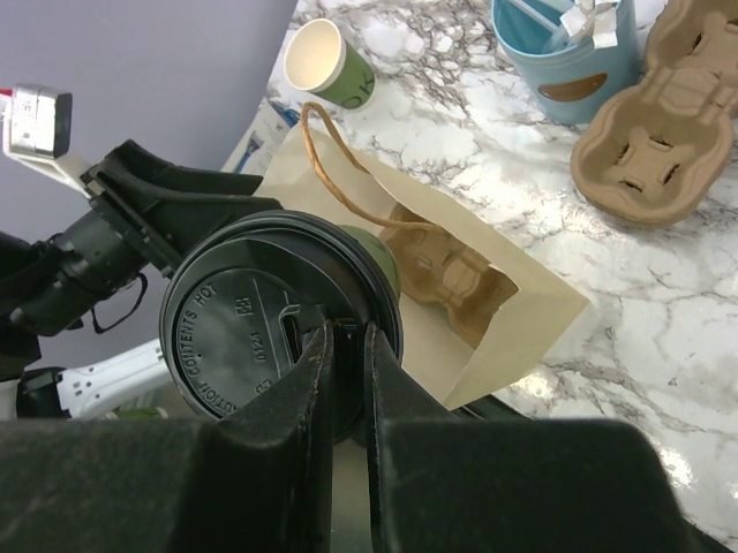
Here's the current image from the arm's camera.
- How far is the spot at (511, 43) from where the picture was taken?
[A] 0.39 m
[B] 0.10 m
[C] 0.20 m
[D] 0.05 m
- [A]
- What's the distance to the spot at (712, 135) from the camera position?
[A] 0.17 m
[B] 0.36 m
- [B]
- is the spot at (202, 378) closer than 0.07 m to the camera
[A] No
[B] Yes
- [A]
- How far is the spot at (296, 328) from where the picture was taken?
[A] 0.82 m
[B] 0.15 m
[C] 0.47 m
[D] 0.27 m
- [B]
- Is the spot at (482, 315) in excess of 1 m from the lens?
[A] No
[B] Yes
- [A]
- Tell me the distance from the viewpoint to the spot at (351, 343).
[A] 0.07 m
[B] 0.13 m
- [B]
